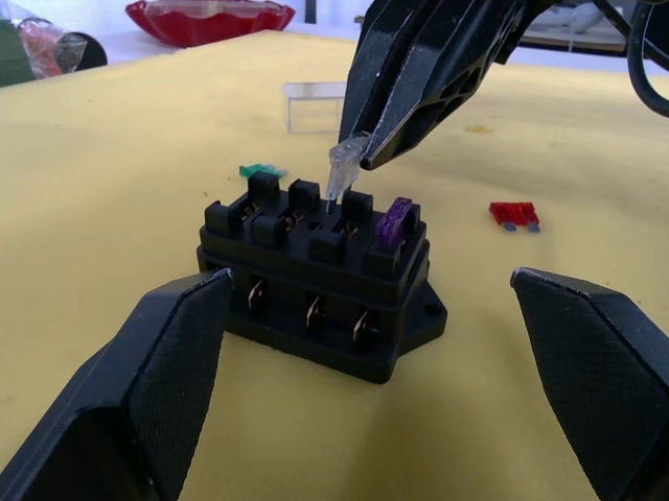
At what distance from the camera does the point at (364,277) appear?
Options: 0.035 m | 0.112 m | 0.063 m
0.112 m
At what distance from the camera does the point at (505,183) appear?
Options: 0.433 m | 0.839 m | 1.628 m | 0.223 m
0.223 m
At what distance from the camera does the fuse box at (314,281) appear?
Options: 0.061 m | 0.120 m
0.120 m
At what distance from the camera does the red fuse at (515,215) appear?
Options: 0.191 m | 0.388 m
0.191 m
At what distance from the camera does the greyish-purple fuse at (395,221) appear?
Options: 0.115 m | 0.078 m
0.115 m
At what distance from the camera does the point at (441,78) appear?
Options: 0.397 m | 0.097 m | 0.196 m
0.097 m
